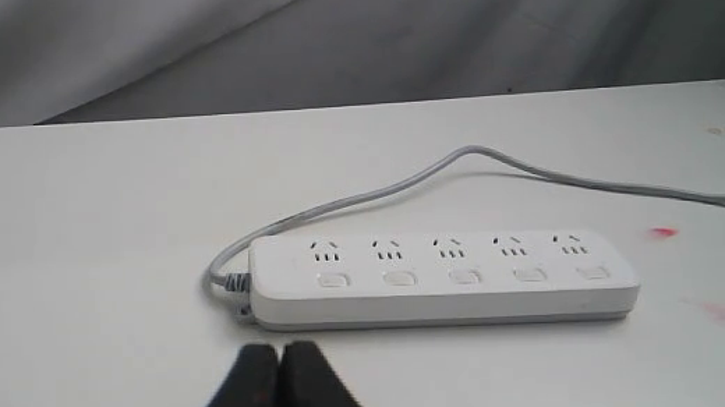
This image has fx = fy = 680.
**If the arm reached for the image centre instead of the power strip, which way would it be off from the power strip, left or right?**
Left.

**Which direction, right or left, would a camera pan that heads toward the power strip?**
Right.

